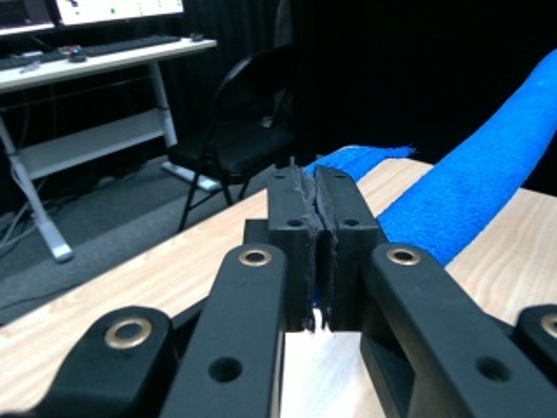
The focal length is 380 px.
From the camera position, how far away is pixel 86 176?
2.098 meters

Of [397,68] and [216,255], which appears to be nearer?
[216,255]

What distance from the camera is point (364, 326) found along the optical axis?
0.084m

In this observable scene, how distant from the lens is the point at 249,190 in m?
1.949

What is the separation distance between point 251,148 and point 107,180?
1.229 meters

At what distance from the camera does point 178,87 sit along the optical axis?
2.253 m

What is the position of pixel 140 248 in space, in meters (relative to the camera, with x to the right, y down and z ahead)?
(-0.601, 0.170, 1.638)

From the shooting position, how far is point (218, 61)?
2410 millimetres

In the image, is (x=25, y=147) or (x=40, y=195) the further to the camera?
(x=40, y=195)

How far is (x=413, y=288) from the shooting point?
0.065 metres

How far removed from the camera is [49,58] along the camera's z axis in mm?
1489

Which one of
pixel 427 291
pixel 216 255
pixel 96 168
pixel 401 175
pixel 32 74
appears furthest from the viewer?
pixel 96 168

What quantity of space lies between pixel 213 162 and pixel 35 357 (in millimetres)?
949

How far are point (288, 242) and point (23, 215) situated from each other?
221.0 centimetres

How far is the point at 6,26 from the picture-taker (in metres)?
1.511

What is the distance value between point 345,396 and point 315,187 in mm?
269

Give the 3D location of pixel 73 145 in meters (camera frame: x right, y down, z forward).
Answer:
(-0.993, -0.309, 1.822)
